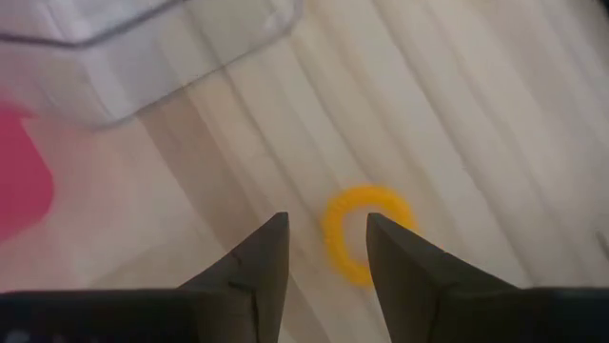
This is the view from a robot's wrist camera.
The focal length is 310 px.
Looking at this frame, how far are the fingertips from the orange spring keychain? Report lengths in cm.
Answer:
7.6 centimetres, roughly.
